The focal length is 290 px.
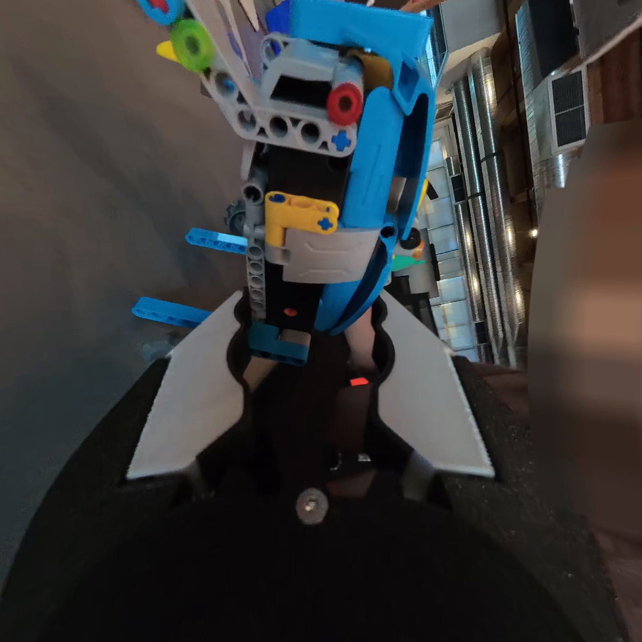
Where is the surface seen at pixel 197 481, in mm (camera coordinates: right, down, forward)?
(-26, 34, 63)

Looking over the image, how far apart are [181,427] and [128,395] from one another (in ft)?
0.066

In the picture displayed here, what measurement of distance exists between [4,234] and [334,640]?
0.144 m

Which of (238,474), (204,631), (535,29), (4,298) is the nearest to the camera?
(204,631)

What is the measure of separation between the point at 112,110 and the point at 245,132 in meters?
0.138

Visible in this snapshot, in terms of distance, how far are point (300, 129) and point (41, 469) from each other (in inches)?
5.21

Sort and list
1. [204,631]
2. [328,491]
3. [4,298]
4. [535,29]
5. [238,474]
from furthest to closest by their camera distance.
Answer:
[535,29], [328,491], [4,298], [238,474], [204,631]

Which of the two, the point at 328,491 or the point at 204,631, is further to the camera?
the point at 328,491

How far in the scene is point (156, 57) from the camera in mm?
200

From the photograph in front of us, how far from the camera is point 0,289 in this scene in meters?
0.094

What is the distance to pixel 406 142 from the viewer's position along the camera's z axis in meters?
0.088

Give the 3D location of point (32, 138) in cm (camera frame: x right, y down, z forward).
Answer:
(-11.4, -7.2, 11.2)

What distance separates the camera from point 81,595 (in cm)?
4.2

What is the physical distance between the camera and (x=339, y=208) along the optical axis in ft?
0.292

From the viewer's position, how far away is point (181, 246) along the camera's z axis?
0.184 metres

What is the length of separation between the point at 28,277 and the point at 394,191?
13.2 centimetres

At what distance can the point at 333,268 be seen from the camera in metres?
0.103

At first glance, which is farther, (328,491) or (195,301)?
(328,491)

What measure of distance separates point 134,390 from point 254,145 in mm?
75

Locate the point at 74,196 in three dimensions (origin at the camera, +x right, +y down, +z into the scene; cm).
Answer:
(-10.6, -5.4, 12.4)

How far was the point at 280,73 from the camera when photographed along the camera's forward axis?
69 mm

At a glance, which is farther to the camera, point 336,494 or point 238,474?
point 336,494

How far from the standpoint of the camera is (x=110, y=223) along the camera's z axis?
13.8 centimetres
